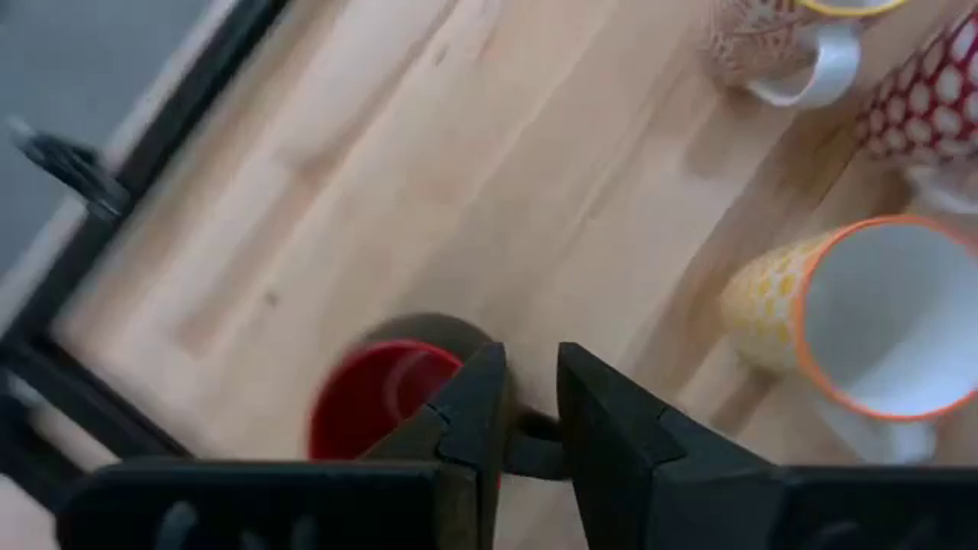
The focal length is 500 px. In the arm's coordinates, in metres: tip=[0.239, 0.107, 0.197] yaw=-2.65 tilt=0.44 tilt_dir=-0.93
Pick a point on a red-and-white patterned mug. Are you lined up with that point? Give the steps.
Red-and-white patterned mug: pixel (919, 113)
Where the gripper would land: (533, 337)
Gap right in the picture: about 0.199 m
Gap up in the picture: about 0.118 m
Picture right, in the arm's axes = (cos(yaw), sin(yaw)) = (cos(-2.65), sin(-2.65)) = (-0.882, -0.472)
Picture up, in the arm's axes = (-sin(yaw), cos(yaw)) = (0.472, -0.882)
Move = gap right * picture right + gap up * picture up = 0.199 * (-0.882, -0.472) + 0.118 * (0.472, -0.882) = (-0.120, -0.198) m
New position = tip + move = (0.239, 0.107) + (-0.120, -0.198) = (0.119, -0.091) m
Distance to move = sqrt((-0.120)^2 + (-0.198)^2) = 0.232 m
Lined up (within 0.02 m)? 0.232 >= 0.02, so no
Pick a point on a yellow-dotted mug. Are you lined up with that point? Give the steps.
Yellow-dotted mug: pixel (850, 306)
Where the gripper would land: (533, 337)
Gap right in the picture: about 0.183 m
Gap up in the picture: about 0.019 m
Picture right, in the arm's axes = (cos(yaw), sin(yaw)) = (cos(-2.65), sin(-2.65)) = (-0.882, -0.472)
Picture up, in the arm's axes = (-sin(yaw), cos(yaw)) = (0.472, -0.882)
Move = gap right * picture right + gap up * picture up = 0.183 * (-0.882, -0.472) + 0.019 * (0.472, -0.882) = (-0.152, -0.103) m
New position = tip + move = (0.239, 0.107) + (-0.152, -0.103) = (0.087, 0.004) m
Distance to move = sqrt((-0.152)^2 + (-0.103)^2) = 0.184 m
Lined up (within 0.02 m)? 0.184 >= 0.02, so no
